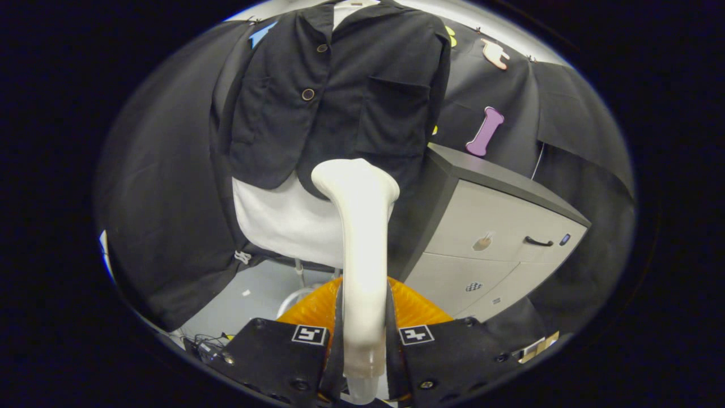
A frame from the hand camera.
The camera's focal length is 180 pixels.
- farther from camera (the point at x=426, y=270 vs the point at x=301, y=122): the point at x=426, y=270
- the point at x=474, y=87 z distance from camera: 0.541 m
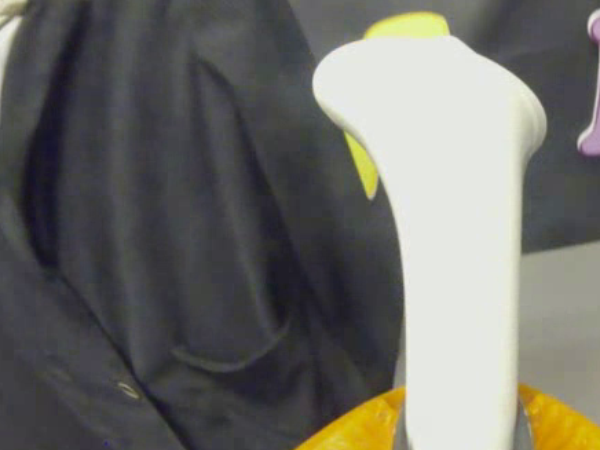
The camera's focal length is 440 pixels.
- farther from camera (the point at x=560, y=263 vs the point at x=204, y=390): the point at x=560, y=263
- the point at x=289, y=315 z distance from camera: 0.303 m
